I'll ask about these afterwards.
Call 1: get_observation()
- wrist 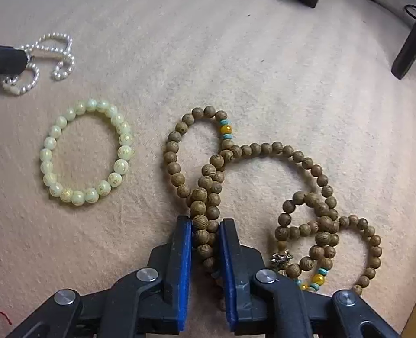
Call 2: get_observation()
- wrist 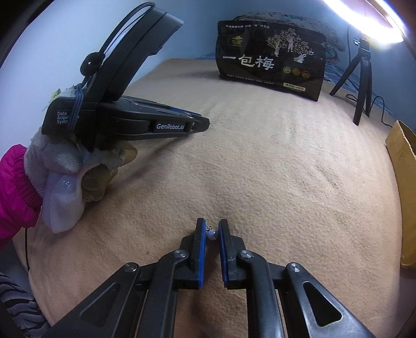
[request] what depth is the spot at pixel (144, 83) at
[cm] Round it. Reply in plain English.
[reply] Close to 36cm.
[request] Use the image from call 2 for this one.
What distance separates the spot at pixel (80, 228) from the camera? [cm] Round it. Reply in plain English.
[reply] The camera is 13cm from the spot at pixel (80, 228).
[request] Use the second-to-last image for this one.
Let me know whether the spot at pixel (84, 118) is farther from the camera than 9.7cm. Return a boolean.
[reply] True
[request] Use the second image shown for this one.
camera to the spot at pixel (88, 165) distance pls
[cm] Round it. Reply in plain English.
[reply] It's 10cm away.
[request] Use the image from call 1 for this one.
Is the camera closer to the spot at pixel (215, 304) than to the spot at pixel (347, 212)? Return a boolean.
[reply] True
